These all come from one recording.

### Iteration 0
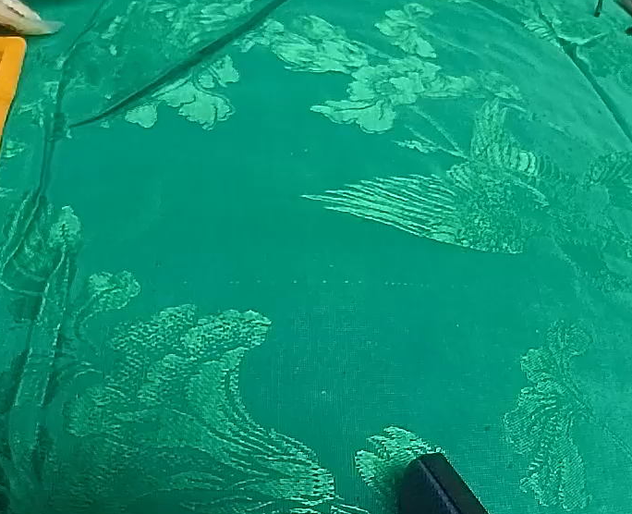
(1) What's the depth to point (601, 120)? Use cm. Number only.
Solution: 23.7
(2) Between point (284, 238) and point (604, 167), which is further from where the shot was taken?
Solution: point (604, 167)

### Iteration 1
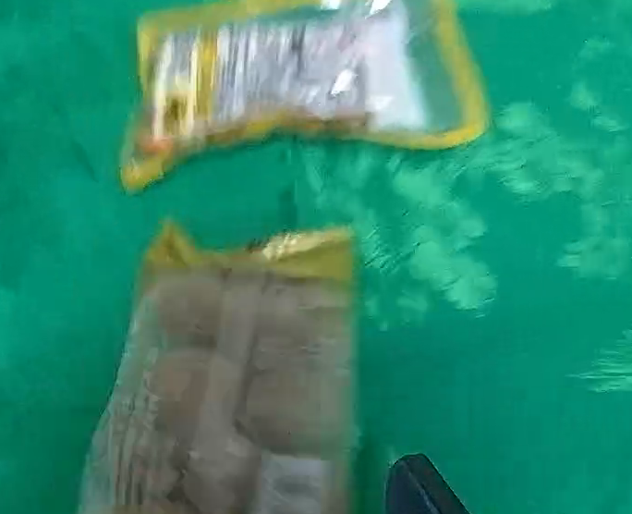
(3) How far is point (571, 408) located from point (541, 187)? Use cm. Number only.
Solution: 8.1
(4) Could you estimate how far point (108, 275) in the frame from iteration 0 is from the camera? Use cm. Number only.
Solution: 13.7
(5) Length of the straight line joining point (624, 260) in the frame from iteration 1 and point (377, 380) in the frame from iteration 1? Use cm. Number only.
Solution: 10.2
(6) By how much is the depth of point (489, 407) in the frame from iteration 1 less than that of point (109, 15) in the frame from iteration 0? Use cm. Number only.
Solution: 5.3
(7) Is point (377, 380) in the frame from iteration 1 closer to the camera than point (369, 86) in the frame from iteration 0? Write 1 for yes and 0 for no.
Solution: 1
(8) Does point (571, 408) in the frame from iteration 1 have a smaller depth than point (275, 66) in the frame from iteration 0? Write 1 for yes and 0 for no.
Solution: 1
